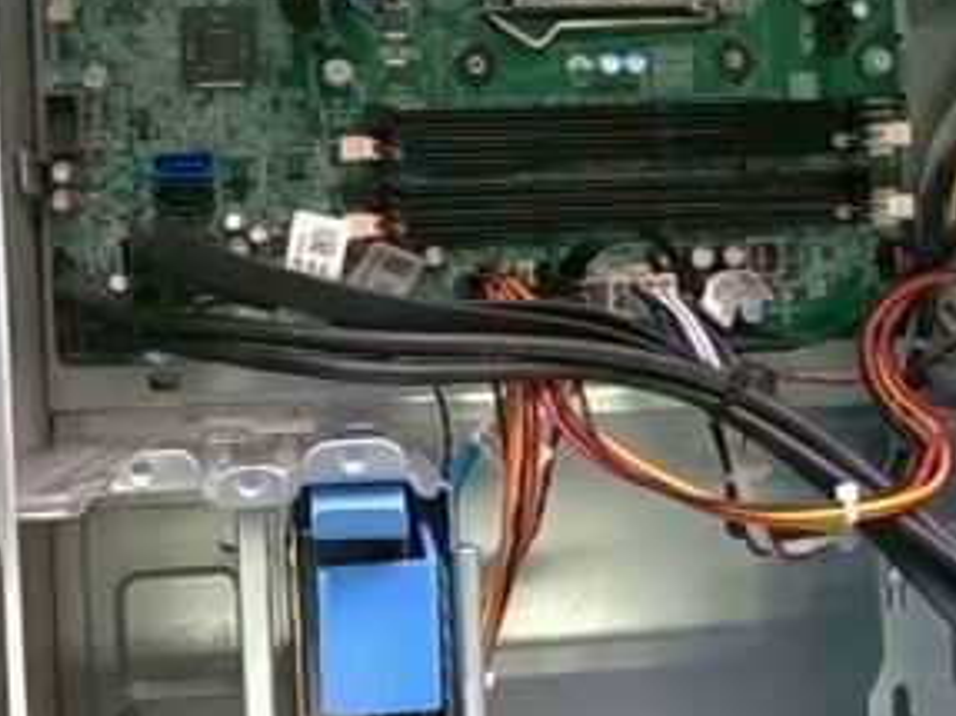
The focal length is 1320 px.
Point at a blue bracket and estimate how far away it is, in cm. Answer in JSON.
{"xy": [368, 547], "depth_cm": 23.4}
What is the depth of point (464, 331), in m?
0.302
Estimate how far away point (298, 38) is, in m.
0.364
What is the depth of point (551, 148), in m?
0.369
